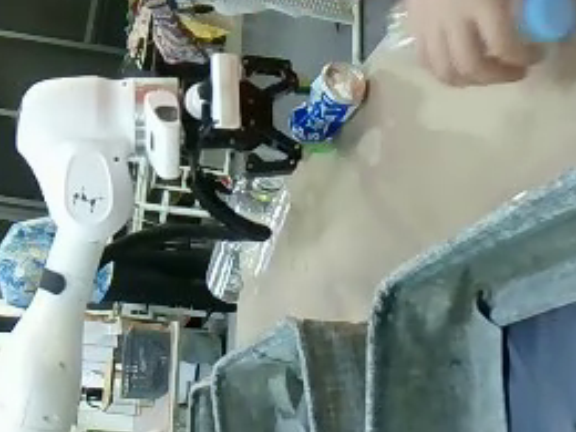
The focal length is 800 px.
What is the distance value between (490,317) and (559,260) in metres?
0.087

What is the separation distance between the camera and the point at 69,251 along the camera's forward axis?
86.0 cm

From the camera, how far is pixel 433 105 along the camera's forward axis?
677mm

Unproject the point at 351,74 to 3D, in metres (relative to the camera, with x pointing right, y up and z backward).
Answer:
(0.069, 0.156, -0.863)

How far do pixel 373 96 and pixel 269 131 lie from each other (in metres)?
0.121

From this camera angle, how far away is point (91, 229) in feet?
2.760

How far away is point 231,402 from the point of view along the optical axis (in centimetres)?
84.9

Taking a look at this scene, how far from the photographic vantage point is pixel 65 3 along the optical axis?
259.60 inches

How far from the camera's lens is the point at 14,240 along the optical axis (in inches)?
172.78

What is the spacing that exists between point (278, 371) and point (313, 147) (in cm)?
31.6

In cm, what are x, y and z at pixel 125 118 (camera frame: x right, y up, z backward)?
(-17.0, 10.1, -81.4)

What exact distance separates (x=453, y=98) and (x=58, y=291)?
1.631 ft

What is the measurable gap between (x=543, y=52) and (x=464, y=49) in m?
0.071

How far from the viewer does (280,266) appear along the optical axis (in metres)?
1.101

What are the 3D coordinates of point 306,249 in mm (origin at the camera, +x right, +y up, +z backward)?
(23, -41, -990)

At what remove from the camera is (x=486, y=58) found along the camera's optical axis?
0.473 m

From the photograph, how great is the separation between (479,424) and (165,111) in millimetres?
461

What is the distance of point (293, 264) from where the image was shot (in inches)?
40.95
